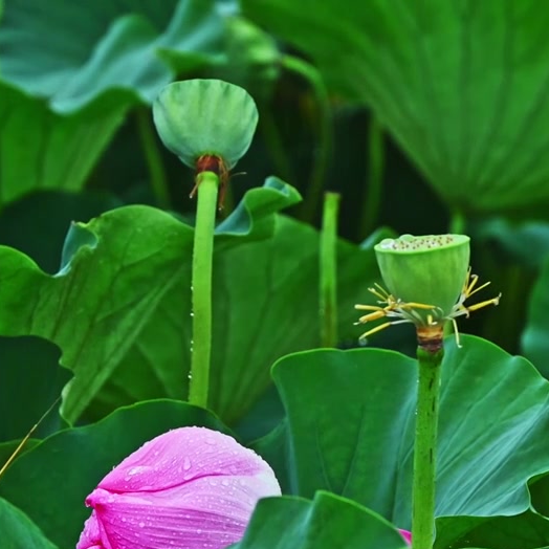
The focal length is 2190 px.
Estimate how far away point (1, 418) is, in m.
1.484
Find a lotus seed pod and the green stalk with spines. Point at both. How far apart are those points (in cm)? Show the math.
Lotus seed pod: pixel (205, 119), depth ~ 135.0 cm
Green stalk with spines: pixel (202, 286), depth ~ 141.2 cm
Difference in the image plane ~ 10.0 cm
Depth difference = 141.2 - 135.0 = 6.2 cm
Straight-line distance = sqrt(difference in the image plane**2 + depth difference**2) = sqrt(10.0**2 + 6.2**2) = 11.8 cm
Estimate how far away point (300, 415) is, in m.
1.457
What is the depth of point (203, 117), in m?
1.349
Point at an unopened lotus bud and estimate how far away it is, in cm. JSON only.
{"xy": [172, 502], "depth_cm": 128.5}
